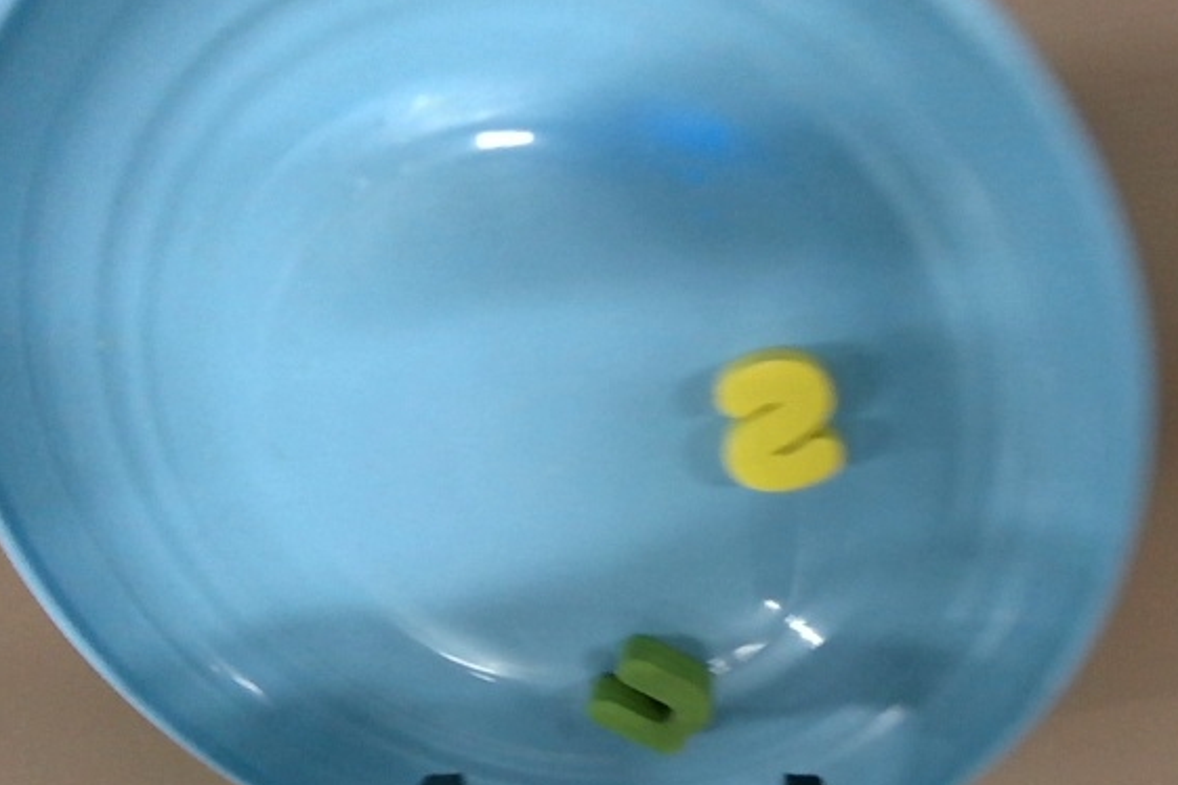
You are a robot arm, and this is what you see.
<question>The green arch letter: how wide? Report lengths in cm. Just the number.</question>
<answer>2.3</answer>
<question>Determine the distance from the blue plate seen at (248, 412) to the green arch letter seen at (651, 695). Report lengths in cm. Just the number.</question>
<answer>9.8</answer>
